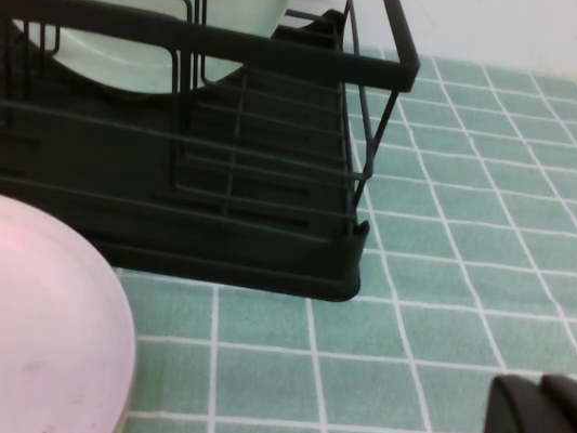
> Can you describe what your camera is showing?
A black rack holding a whitish dish stands on a green surface with pale grid lines, with a pale pink plate-like item at the left and a dark object in the bottom right corner.
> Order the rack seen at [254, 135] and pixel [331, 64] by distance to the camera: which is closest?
pixel [331, 64]
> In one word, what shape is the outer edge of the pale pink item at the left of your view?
Round
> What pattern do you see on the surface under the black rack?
It has a grid of pale lines over a green background.
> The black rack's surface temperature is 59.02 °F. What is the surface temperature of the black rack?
59.02 °F
